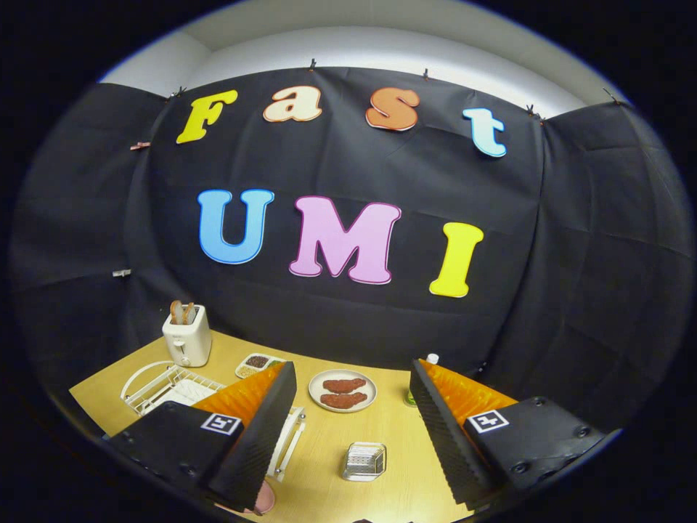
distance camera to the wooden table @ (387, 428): 45.7 cm
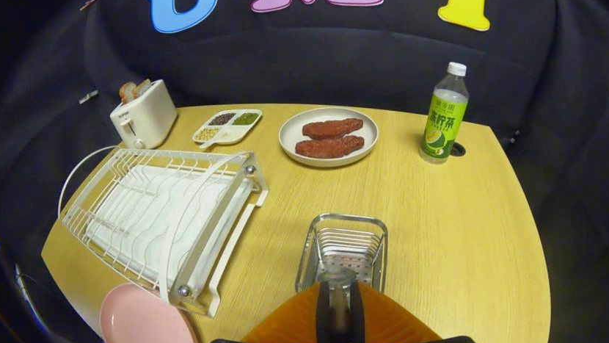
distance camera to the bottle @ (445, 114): 33.9 cm
